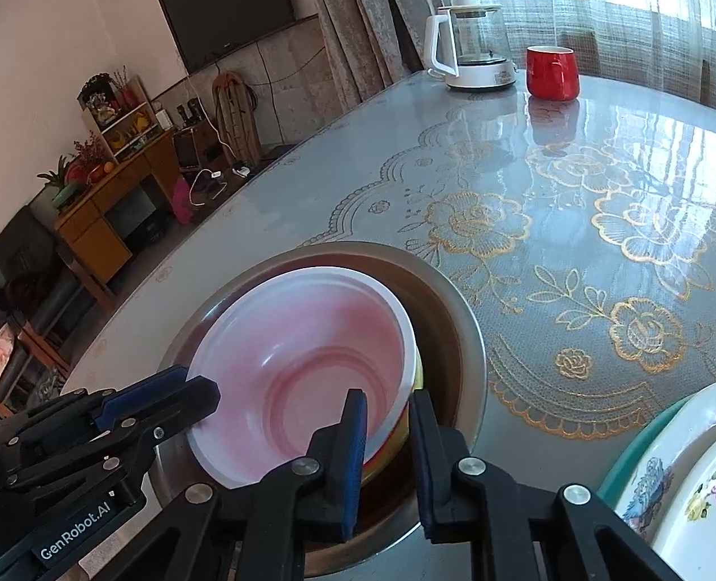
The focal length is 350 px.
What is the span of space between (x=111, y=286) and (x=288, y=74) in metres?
2.028

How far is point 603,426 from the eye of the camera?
0.132m

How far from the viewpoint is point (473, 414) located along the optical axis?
4.41 inches

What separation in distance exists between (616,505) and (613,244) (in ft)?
0.656

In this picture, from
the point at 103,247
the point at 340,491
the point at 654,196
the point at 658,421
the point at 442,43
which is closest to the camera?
the point at 340,491

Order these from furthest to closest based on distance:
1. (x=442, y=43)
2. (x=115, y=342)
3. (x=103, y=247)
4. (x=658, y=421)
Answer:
(x=103, y=247), (x=442, y=43), (x=115, y=342), (x=658, y=421)

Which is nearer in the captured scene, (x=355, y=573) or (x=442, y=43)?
(x=355, y=573)

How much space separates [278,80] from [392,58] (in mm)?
788

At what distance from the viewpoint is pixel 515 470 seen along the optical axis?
13.5 cm

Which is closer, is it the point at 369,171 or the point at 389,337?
the point at 389,337

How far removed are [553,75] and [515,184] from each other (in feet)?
0.940

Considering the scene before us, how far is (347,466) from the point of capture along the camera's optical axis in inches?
2.99

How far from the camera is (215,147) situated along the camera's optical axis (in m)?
1.894

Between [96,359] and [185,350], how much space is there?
236mm

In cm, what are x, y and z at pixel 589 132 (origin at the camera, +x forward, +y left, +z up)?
(33.6, -28.9, 20.8)

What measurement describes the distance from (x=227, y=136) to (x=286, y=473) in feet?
6.770

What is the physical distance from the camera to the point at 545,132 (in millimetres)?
356

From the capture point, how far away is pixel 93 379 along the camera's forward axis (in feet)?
0.935

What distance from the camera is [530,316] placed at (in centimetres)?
19.2

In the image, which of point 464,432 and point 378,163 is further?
point 378,163

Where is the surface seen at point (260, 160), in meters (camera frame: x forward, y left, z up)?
(1.713, 0.528, 0.695)

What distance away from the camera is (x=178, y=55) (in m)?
1.638

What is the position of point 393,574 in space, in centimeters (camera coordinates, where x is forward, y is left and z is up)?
(11.8, -1.3, -12.9)
